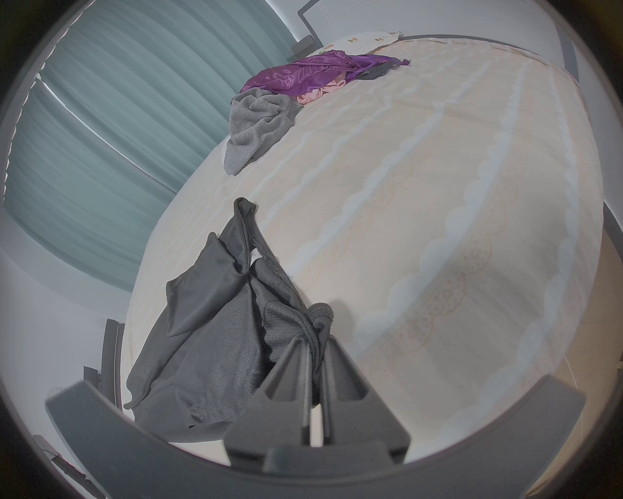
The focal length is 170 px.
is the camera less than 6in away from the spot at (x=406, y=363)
yes
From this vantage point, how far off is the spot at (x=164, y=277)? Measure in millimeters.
321mm
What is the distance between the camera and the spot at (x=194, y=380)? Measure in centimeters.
12.2cm
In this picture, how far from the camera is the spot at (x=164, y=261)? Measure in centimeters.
36.8cm
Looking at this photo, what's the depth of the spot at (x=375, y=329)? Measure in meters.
0.090m
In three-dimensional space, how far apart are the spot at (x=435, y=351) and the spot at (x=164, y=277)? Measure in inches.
19.2in
